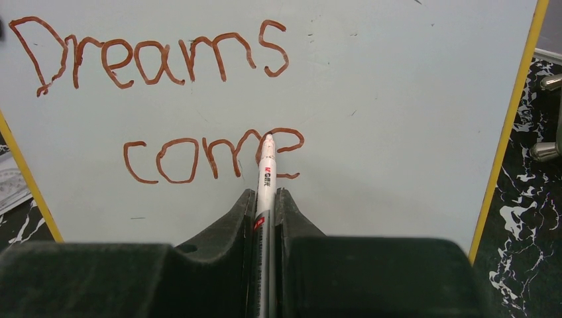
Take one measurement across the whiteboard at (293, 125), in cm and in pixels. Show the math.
Real size ≈ 34.9 cm
Endpoints: (9, 125), (502, 125)
Apparent size = 502 − 9 = 493 px
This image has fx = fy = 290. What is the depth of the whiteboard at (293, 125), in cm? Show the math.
Depth = focal length × real size ÷ apparent size = 290 × 34.9 ÷ 493 = 20.5 cm
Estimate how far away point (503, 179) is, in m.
0.352
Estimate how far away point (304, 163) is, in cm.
21.3
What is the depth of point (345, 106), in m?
0.194
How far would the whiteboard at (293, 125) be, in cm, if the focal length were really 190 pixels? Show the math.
Depth = focal length × real size ÷ apparent size = 190 × 34.9 ÷ 493 = 13.5 cm
